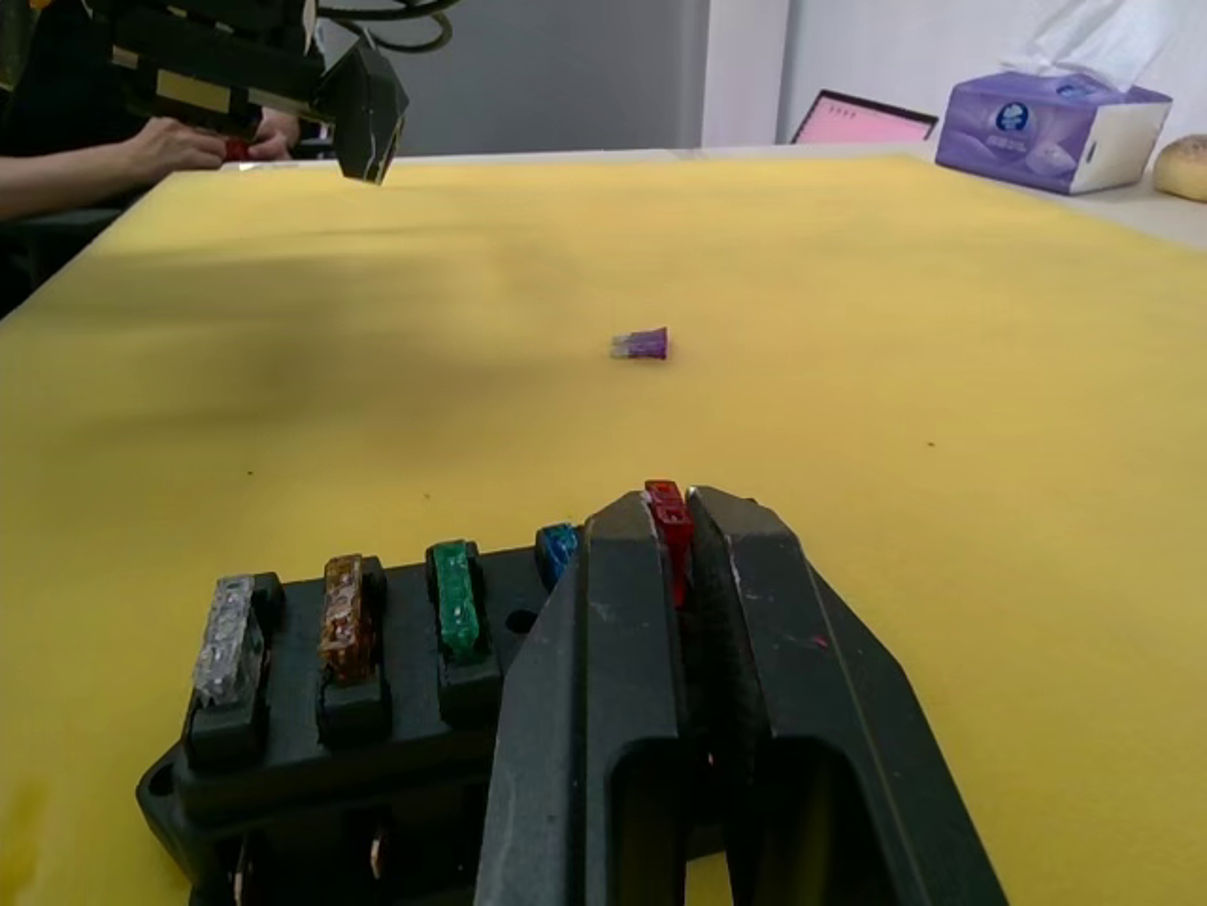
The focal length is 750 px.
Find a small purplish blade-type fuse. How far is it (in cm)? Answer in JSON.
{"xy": [229, 665], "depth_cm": 9.4}
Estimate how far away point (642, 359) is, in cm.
22.8
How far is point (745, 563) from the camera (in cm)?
7.6
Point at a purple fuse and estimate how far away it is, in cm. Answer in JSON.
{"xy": [647, 344], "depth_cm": 23.1}
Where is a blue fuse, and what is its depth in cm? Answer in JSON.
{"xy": [555, 538], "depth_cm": 11.3}
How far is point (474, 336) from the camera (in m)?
0.240
